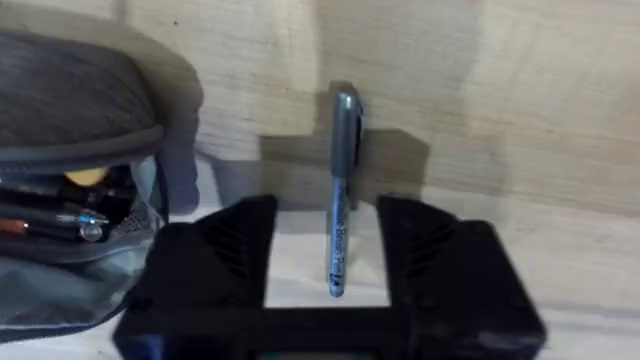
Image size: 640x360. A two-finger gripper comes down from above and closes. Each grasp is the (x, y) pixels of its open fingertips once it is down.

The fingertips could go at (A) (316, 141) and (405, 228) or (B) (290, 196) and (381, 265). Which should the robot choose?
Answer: B

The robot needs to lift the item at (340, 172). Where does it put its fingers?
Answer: [[313, 207], [369, 208]]

